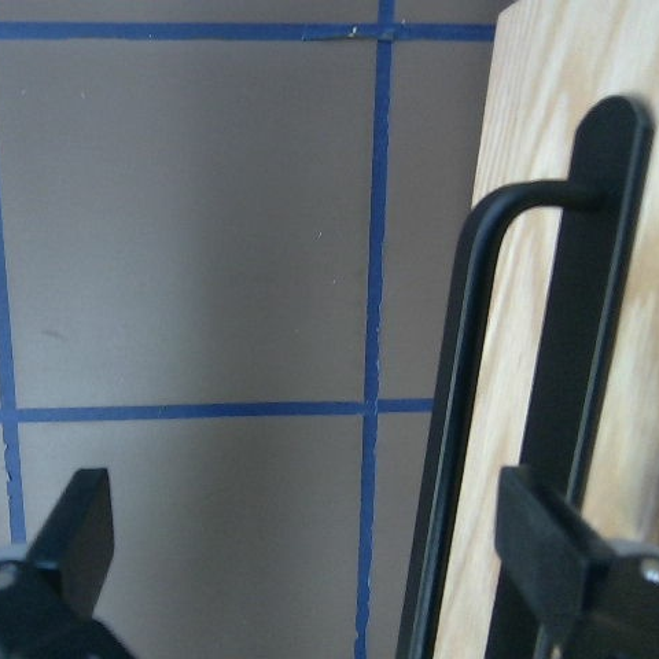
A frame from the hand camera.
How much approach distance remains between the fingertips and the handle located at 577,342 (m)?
To be level with the handle located at 577,342, the gripper must still advance 0.033 m.
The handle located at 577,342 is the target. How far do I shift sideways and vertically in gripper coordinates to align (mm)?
In gripper coordinates, pointing the fingers straight at the handle located at 577,342 calls for a shift of 80 mm right and 29 mm up.
